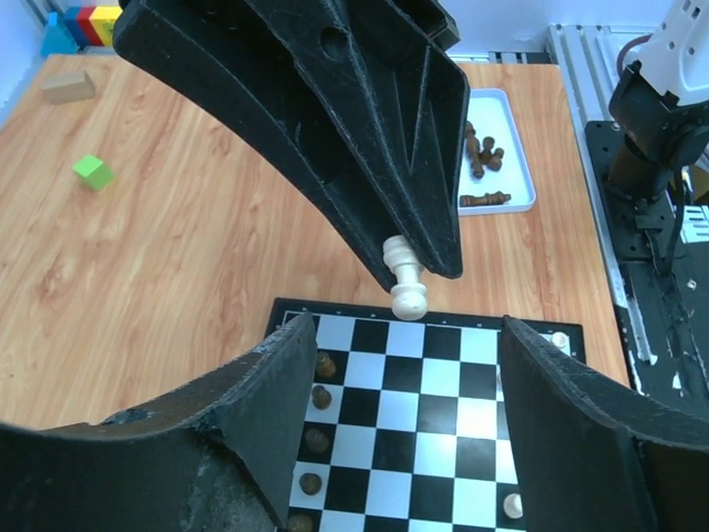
Operator: What lateral correction lines the TCP up with the chessboard at column 411, row 468?
Robot: 0.1 centimetres right
